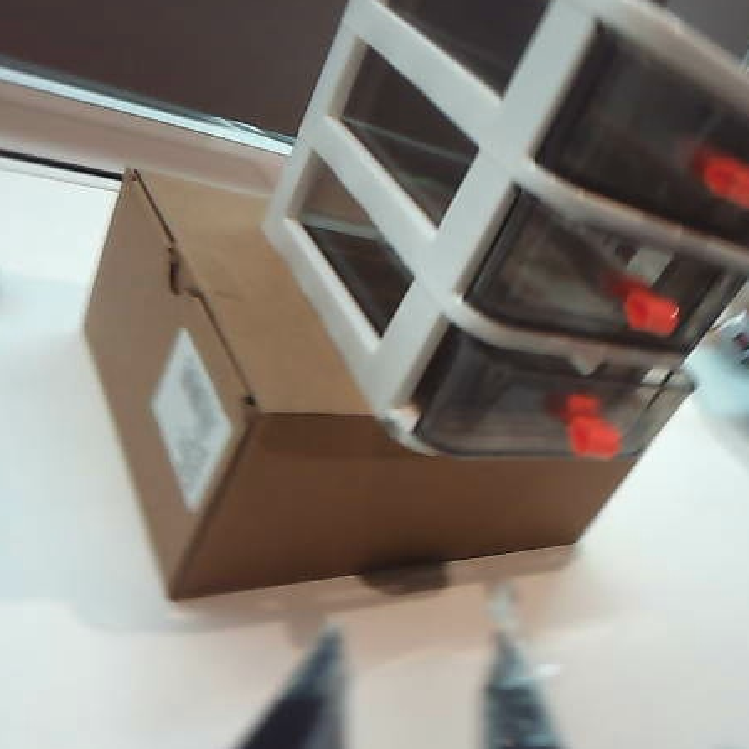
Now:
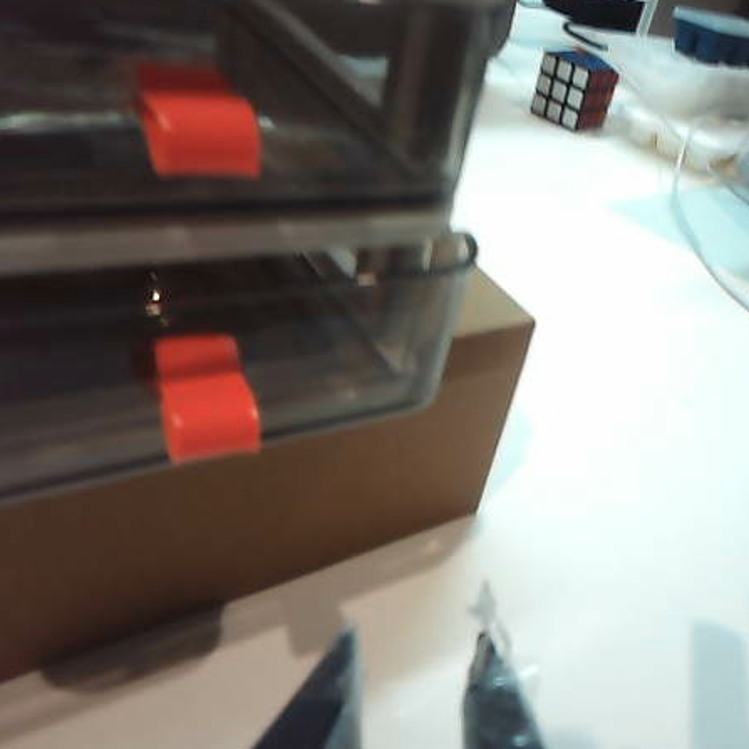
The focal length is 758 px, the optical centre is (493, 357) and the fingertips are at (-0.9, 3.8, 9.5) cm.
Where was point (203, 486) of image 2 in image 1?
[471, 480]
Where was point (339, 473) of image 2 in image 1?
[534, 492]
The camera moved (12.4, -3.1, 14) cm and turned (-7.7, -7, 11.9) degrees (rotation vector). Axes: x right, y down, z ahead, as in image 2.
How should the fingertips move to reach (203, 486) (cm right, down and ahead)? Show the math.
In image 1: (471, 480)
Lens distortion: small
Without the rotation = (471, 480) rotated by (7.7, 7, -11.9) degrees = (578, 370)
Disparity in x = 578 - 203 = 375 px
Pixels from centre = 578 - 493 = 85 px
Depth = (focal length × move right - pixels from centre × move ahead) / disparity = (758 × 12.4 - 85 × 14) / 375 = (9399.2 - 1190) / 375 = 8209.2 / 375 = 21.9 cm
Right of the camera = (x - centre x) × depth / focal length = (203 - 493) × 21.9 / 758 = -8.4 cm
Down from the camera = (y - centre y) × depth / focal length = (486 - 357) × 21.9 / 758 = 3.7 cm
Offset = (right, down, depth) - fingertips = (-8.4, 3.7, 21.9) - (-0.9, 3.8, 9.5) = (-7.5, -0.1, 12.4) cm
If I closed now, would that point be between the fingertips? no
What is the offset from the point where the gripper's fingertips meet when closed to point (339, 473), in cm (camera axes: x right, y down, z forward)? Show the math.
In image 1: (534, 492)
Lens distortion: small
Without the rotation = (534, 492) rotated by (7.7, 7, -11.9) degrees = (643, 370)
Disparity in x = 643 - 339 = 304 px
Pixels from centre = 643 - 493 = 150 px
Depth = (focal length × move right - pixels from centre × move ahead) / disparity = (758 × 12.4 - 150 × 14) / 304 = (9399.2 - 2100) / 304 = 7299.2 / 304 = 24.0 cm
Right of the camera = (x - centre x) × depth / focal length = (339 - 493) × 24.0 / 758 = -4.9 cm
Down from the camera = (y - centre y) × depth / focal length = (473 - 357) × 24.0 / 758 = 3.7 cm
Offset = (right, down, depth) - fingertips = (-4.9, 3.7, 24.0) - (-0.9, 3.8, 9.5) = (-4.0, -0.1, 14.5) cm
If I closed now, would that point be between the fingertips? no
